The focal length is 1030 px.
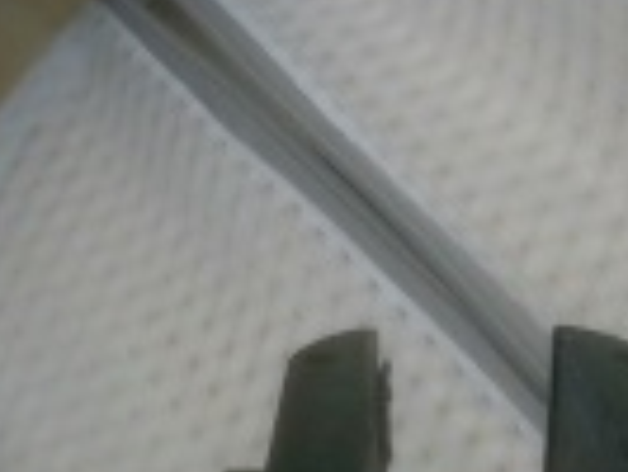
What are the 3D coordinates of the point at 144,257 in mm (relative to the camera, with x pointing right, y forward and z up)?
(-32, 197, -4)

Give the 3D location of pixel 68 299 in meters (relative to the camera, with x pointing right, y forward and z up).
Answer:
(-0.046, 0.198, -0.013)

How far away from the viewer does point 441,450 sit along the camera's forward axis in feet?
0.53

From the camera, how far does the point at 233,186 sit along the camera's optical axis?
0.645 feet

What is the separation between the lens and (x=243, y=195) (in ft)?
0.64

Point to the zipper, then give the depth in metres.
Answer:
(318, 134), 0.195 metres

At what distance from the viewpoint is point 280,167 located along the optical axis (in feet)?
0.64

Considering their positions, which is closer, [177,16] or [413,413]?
[413,413]

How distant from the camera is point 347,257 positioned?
0.18m

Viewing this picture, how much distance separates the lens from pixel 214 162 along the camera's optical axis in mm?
200

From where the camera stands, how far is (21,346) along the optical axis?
196 millimetres

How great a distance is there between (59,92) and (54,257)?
0.122 feet

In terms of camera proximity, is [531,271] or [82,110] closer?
[531,271]

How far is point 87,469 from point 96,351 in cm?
2.2

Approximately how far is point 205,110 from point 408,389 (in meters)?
0.07

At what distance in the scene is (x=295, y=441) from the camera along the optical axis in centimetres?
8.2

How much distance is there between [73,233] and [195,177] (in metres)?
0.03
